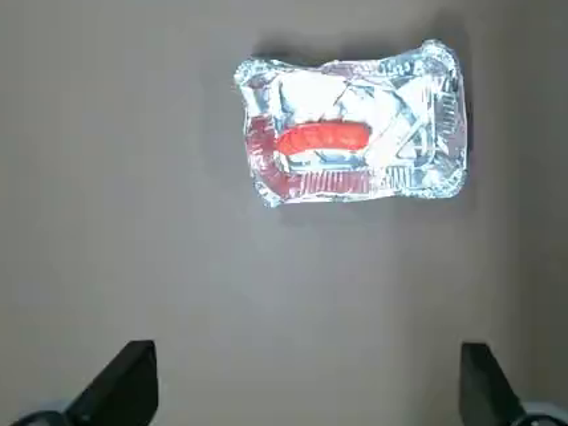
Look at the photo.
(1) Lateral offset, tool tip to the aluminum foil pan located at column 373, row 129?
Solution: For the aluminum foil pan located at column 373, row 129: 3.8 cm to the right.
(2) how far forward along the gripper's pointing direction is the aluminum foil pan located at column 373, row 129 relative to the finger tips
Solution: 41.6 cm more.
(3) how far till the fingertips are even with the red-orange sausage located at column 317, row 136
Solution: 41.2 cm more.
